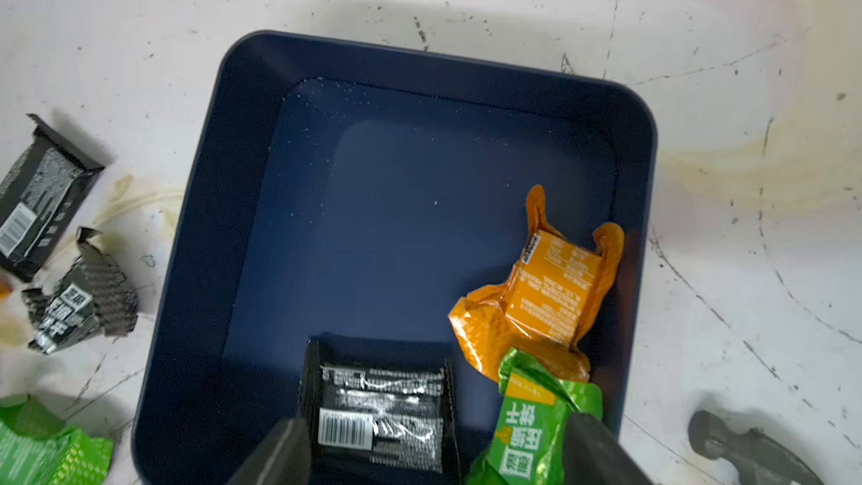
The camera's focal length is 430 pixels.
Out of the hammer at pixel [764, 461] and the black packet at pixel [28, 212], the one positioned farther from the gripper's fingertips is the black packet.
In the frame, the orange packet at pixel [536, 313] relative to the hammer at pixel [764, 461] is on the left.
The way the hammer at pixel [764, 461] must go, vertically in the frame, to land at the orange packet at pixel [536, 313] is up.
